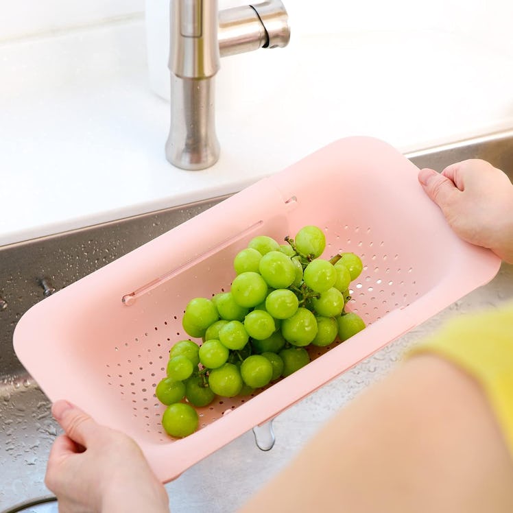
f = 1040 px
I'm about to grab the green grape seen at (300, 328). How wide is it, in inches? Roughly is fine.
1 inch
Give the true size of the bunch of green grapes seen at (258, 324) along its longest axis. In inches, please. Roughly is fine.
7 inches
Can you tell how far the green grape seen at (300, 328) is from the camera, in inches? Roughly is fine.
29 inches
